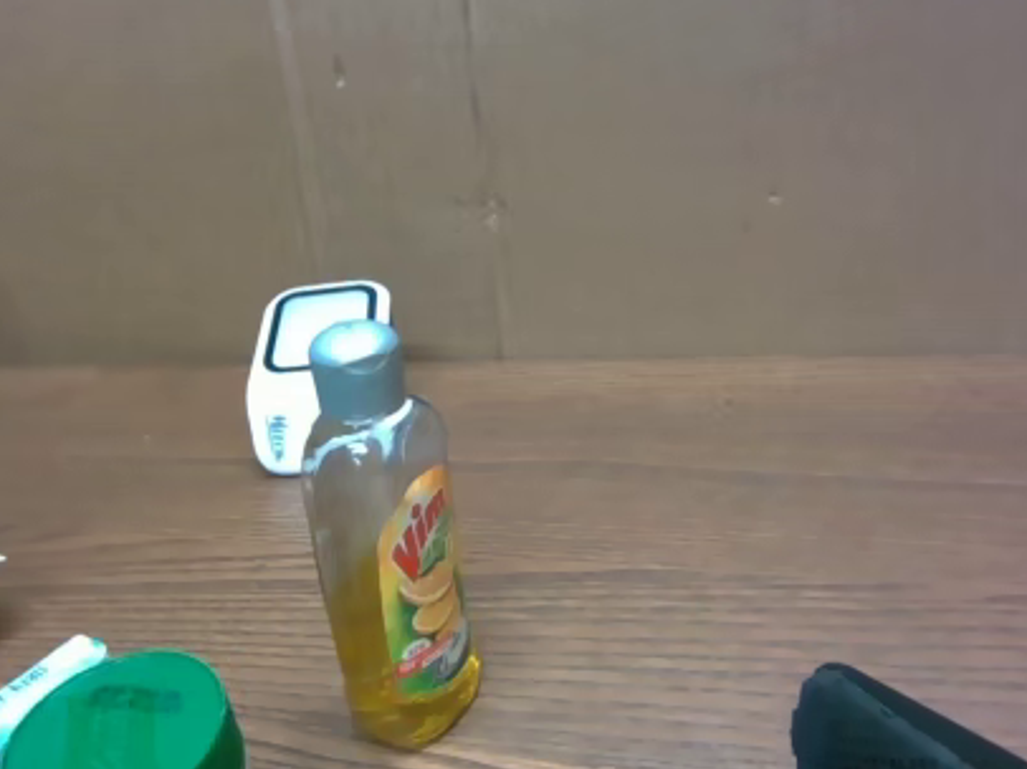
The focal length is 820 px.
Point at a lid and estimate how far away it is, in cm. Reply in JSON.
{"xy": [122, 760], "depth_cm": 22.7}
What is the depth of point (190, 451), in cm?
58.2
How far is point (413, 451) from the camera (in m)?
0.279
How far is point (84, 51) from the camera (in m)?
0.655
